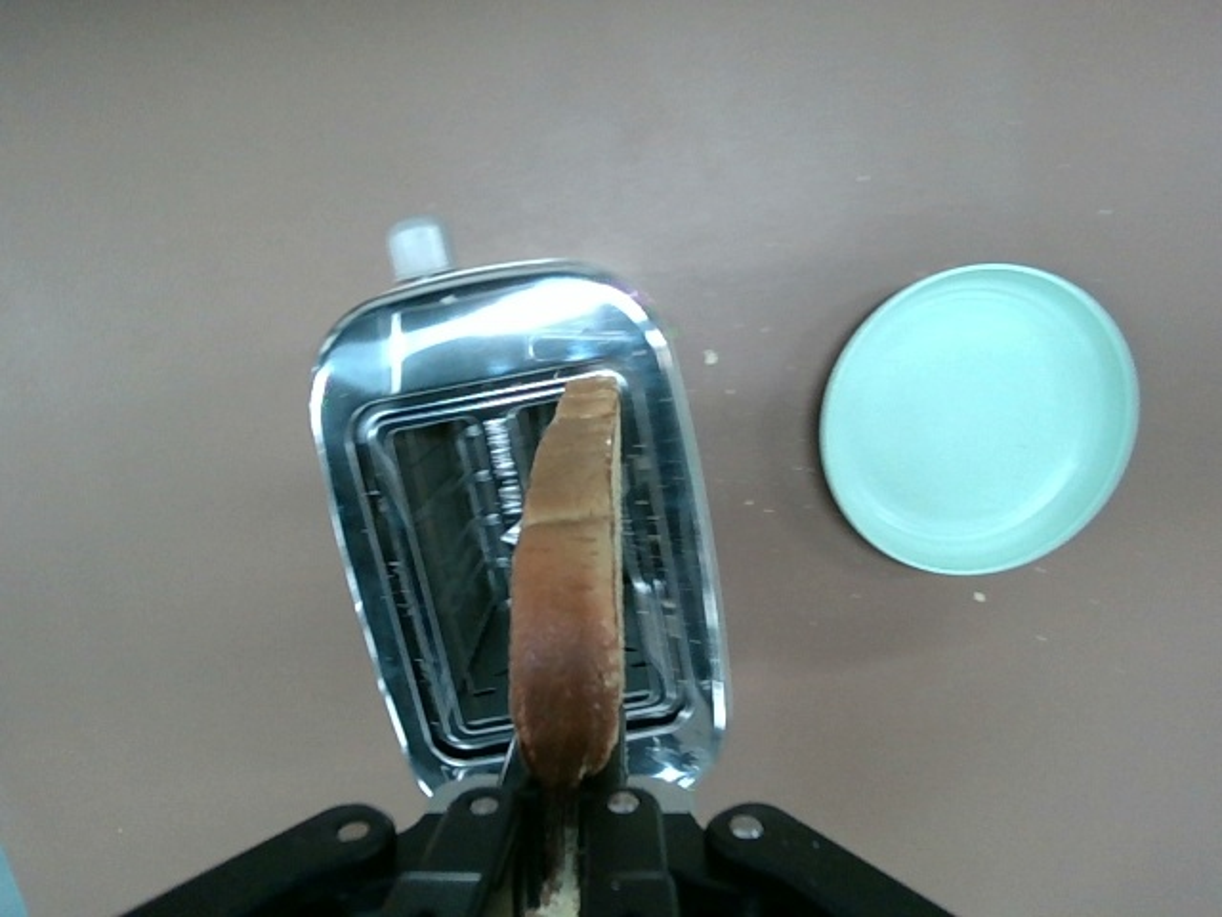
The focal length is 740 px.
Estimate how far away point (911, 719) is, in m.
0.529
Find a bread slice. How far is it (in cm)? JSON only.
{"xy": [566, 593], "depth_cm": 13.1}
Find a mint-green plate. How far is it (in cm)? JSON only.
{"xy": [978, 428], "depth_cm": 48.0}
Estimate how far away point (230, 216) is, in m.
0.450
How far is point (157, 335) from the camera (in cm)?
46.4
